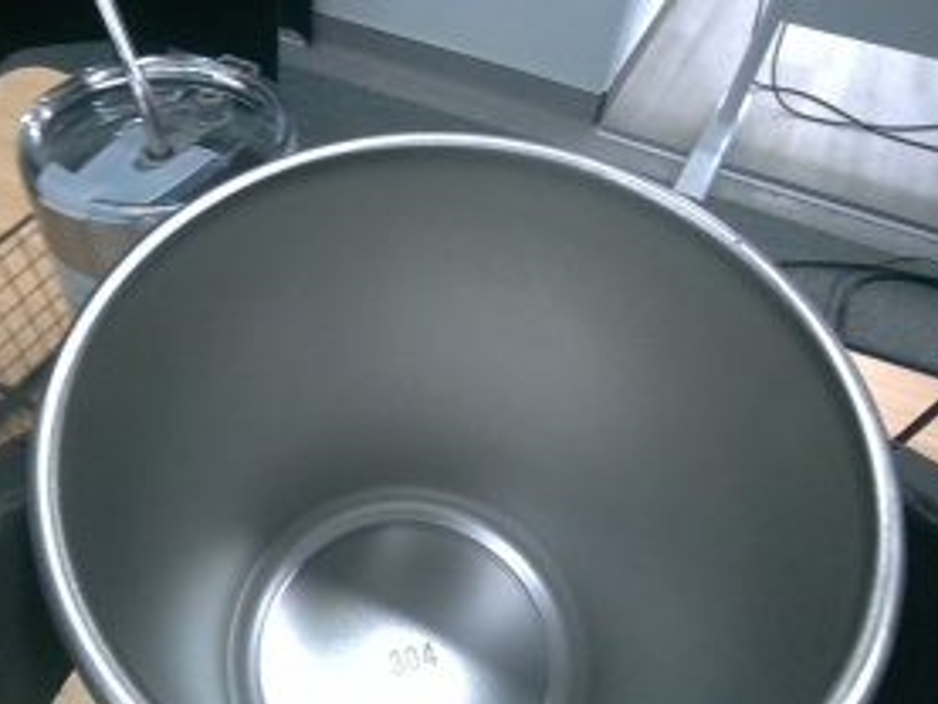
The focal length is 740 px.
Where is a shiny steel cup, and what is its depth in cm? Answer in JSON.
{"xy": [469, 499], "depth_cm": 11.6}
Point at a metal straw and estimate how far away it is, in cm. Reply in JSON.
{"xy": [157, 147], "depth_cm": 23.5}
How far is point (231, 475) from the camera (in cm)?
9.7
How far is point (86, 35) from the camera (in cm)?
136.7
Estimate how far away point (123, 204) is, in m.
0.210
